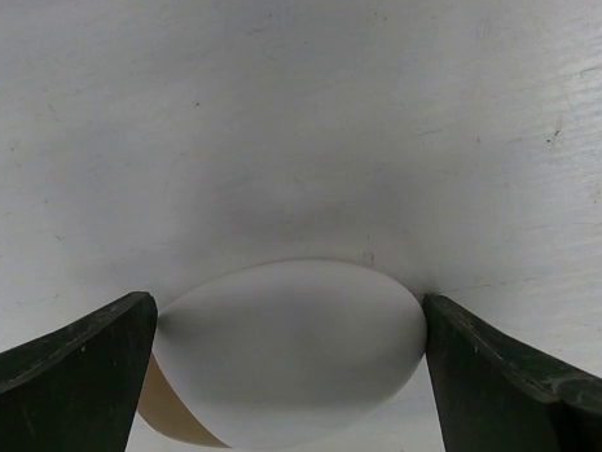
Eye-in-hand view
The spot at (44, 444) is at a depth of 8.8 cm.
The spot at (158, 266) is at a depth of 16.2 cm.
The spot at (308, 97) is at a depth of 12.7 cm.
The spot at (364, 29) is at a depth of 11.7 cm.
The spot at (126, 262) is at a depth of 16.4 cm.
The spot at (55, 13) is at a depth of 13.0 cm.
